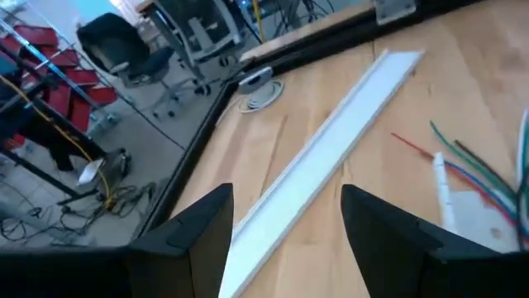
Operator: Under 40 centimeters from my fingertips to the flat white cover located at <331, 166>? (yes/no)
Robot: Yes.
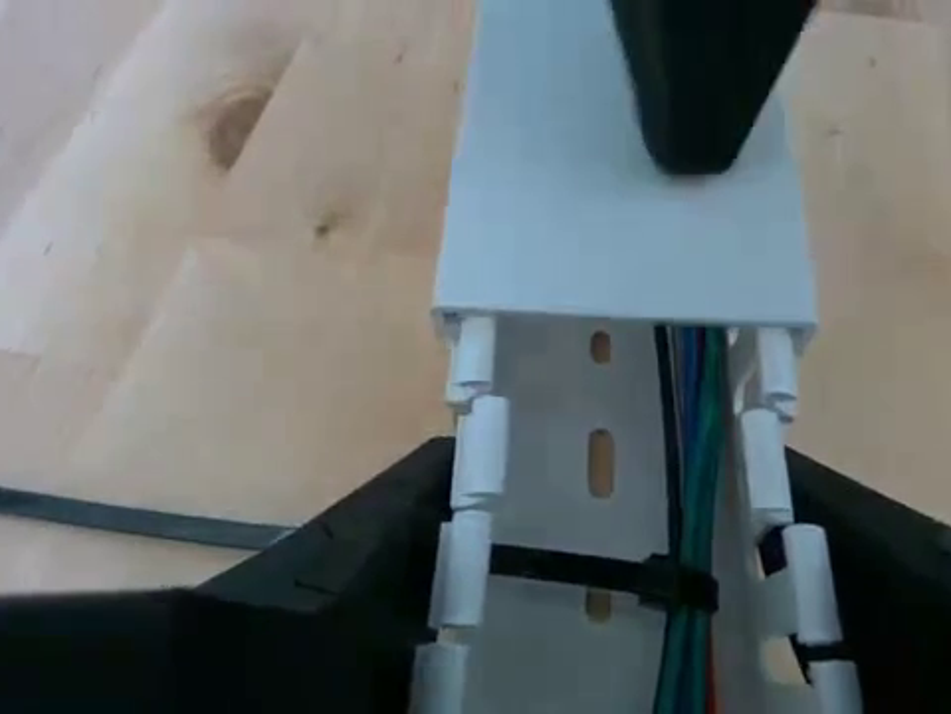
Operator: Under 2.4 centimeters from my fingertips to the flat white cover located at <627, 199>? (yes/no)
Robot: No.
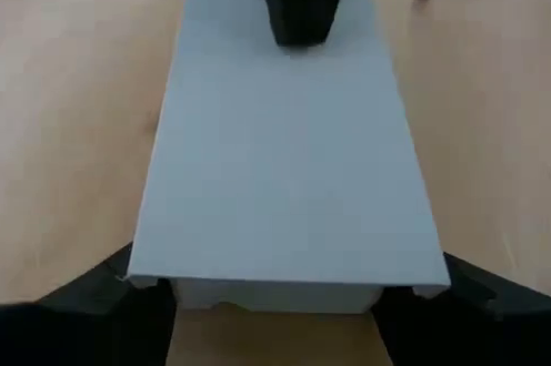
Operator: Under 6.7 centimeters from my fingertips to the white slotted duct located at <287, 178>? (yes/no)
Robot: Yes.
